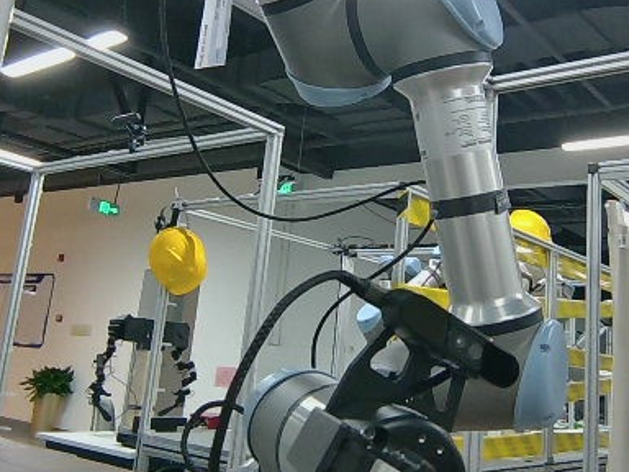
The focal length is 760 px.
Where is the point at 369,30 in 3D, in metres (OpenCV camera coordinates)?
(0.060, -0.225, 0.815)

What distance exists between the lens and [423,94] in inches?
32.06

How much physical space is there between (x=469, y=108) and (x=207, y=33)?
28.9 centimetres

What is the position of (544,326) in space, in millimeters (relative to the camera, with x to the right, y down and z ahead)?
(243, 96, 793)

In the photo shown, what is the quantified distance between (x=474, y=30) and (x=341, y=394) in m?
0.441

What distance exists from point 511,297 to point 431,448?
13.59 inches

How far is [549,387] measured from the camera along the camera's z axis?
30.27 inches

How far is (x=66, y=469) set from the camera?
2044 millimetres

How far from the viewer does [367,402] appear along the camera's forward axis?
0.519 m

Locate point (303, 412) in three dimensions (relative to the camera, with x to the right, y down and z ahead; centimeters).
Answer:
(-0.7, 12.3, 54.5)

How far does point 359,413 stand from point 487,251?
0.324 meters

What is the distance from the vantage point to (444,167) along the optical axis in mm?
802

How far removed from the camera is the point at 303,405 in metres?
0.551

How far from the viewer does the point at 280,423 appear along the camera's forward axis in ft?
1.816

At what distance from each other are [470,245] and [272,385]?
0.292m

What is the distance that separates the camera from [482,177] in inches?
31.30

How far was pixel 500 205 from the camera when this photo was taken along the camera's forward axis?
801 mm
